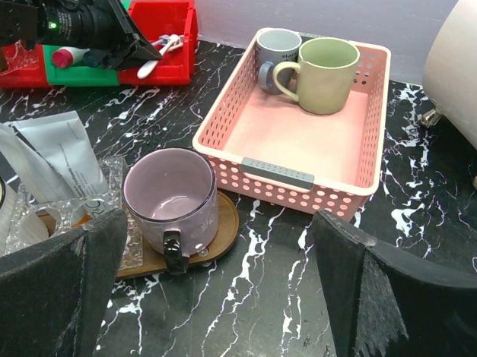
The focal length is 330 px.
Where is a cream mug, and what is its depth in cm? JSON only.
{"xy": [320, 77], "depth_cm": 47.0}
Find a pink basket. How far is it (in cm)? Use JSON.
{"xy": [295, 159], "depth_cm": 47.1}
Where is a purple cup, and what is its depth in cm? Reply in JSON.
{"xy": [170, 181], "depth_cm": 36.7}
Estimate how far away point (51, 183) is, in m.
0.29
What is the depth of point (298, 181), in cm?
35.0
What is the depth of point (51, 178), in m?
0.29
